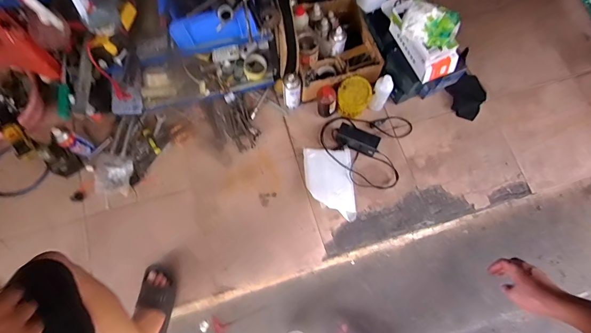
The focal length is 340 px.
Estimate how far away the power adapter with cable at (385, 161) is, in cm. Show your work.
Opposite edges: (320, 131), (412, 130)
Actual size ≈ 34.6 cm
Size in pixels = √((412 - 320)² + (131 - 130)²) = 92 px
Distance from the camera = focal length · actual size / size in pixels = 340 · 34.6 / 92 = 127.9 cm
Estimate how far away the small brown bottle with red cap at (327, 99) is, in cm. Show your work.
Opposite edges: (326, 85), (326, 117)
Actual size ≈ 12.2 cm
Size in pixels = 117 - 85 = 32 px
Distance from the camera = focal length · actual size / size in pixels = 340 · 12.2 / 32 = 129.6 cm
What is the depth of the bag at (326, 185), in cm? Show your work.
Opposite edges: (342, 150), (349, 221)
Actual size ≈ 26.5 cm
Size in pixels = √((349 - 342)² + (221 - 150)²) = 71 px
Distance from the camera = focal length · actual size / size in pixels = 340 · 26.5 / 71 = 126.9 cm
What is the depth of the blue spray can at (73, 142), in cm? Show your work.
Opposite edges: (51, 130), (94, 151)
Actual size ≈ 17.1 cm
Size in pixels = √((94 - 51)² + (151 - 130)²) = 48 px
Distance from the camera = focal length · actual size / size in pixels = 340 · 17.1 / 48 = 121.1 cm
